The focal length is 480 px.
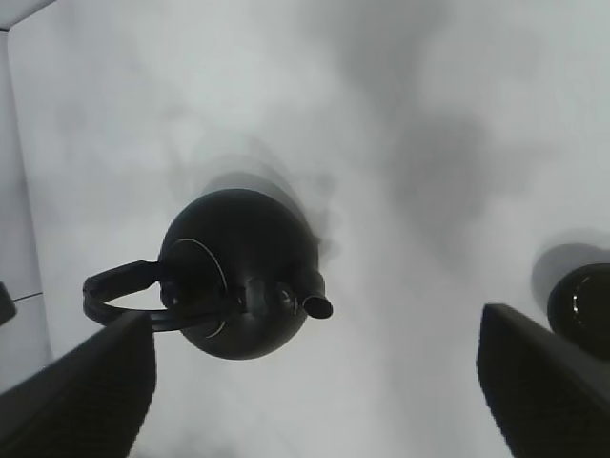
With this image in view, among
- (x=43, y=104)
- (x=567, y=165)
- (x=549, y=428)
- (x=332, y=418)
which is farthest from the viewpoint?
(x=43, y=104)

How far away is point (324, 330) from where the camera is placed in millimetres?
400

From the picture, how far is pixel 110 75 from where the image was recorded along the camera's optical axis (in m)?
0.513

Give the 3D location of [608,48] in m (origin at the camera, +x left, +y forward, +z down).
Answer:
(-0.164, 0.261, -0.089)

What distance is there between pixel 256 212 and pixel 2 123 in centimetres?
45.0

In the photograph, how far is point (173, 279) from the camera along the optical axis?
0.341m

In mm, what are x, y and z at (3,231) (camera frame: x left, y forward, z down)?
(393, 628, 24)

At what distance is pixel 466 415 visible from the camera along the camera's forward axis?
1.107ft

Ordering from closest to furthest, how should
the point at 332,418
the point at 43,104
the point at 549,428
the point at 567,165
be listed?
the point at 549,428 < the point at 567,165 < the point at 332,418 < the point at 43,104

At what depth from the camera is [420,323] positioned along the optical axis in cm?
34.8

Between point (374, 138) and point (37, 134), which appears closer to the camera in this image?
point (374, 138)

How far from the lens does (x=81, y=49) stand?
53.7 cm

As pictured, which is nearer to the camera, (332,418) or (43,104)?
(332,418)

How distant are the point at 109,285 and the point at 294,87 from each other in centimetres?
20.7

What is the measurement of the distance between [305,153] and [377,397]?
20.4 centimetres

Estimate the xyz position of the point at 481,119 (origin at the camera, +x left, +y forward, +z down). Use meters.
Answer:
(-0.113, 0.308, -0.060)

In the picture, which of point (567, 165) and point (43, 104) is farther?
point (43, 104)

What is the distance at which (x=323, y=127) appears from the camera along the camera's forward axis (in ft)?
1.244

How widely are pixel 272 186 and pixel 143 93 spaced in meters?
0.191

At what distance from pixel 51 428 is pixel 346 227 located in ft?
1.014

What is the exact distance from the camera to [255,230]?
350 millimetres

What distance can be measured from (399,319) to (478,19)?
0.212m

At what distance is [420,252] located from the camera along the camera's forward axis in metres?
0.339
